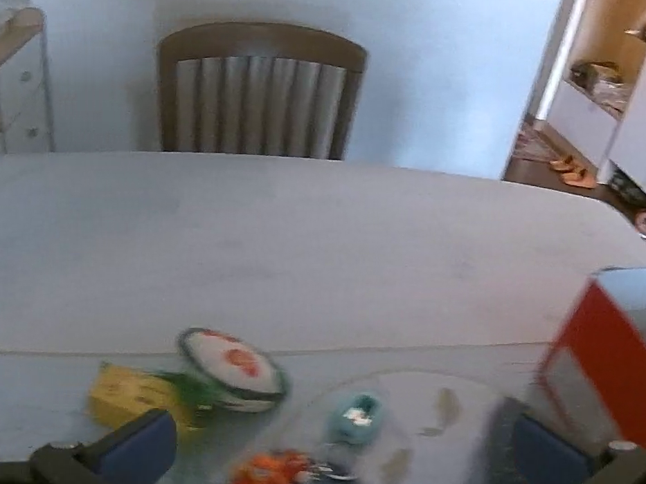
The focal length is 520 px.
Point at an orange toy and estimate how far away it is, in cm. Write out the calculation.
Location: (267, 480)
Opposite edges: (230, 480), (306, 480)
Apparent span = 306 - 230 = 76 px
Actual span ~ 4.6 cm
Distance from the camera = focal length * actual span / apparent span = 520 * 4.6 / 76 = 31.5 cm
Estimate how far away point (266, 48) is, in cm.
99.6
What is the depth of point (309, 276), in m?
0.452
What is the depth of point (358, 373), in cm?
38.2
